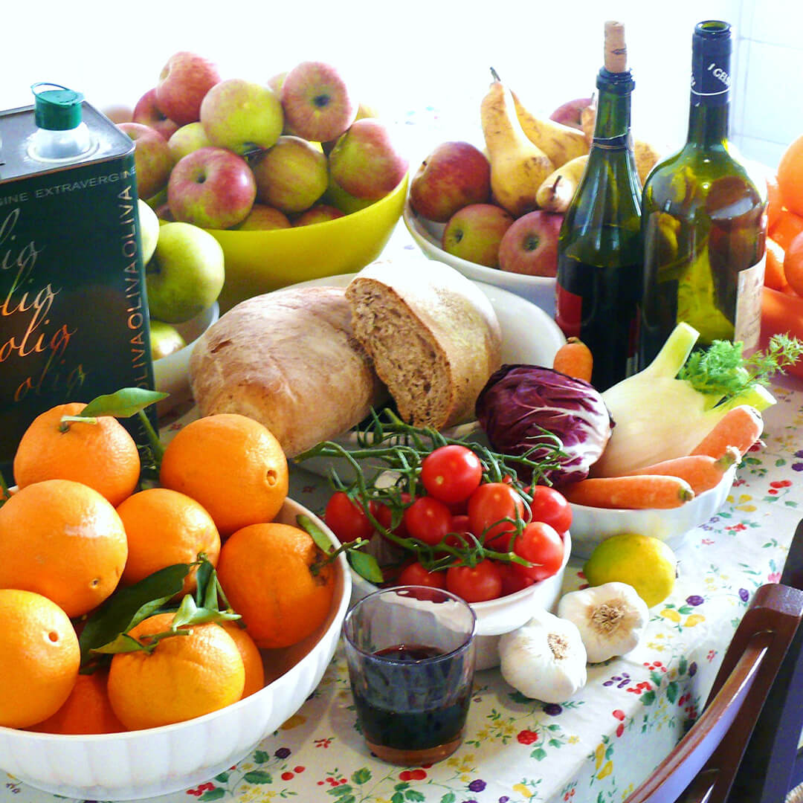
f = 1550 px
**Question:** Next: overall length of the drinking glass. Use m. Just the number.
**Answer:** 0.109

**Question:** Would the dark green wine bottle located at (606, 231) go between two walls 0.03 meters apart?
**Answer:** no

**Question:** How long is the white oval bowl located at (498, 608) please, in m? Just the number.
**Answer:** 0.131

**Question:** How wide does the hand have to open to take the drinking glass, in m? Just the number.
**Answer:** 0.076

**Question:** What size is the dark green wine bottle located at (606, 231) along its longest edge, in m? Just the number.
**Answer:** 0.290

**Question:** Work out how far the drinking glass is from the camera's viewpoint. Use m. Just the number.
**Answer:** 0.920

